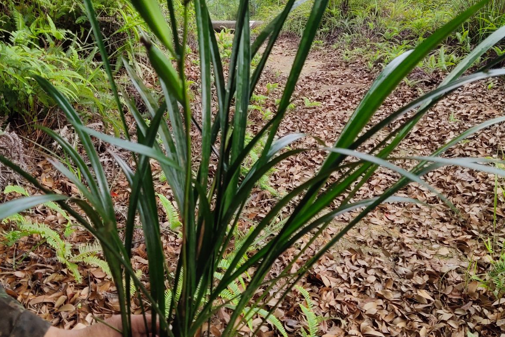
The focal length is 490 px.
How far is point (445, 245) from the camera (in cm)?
130.6
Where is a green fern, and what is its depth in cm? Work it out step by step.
Location: (55, 238)
Opposite edges: (4, 192), (110, 274)
Size in pixels = √((110 - 4)² + (274 - 192)²) = 134 px
Real size ≈ 30.5 cm
Depth = focal length × real size / size in pixels = 490 × 30.5 / 134 = 111.5 cm
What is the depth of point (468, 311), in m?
1.085
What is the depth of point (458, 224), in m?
1.375
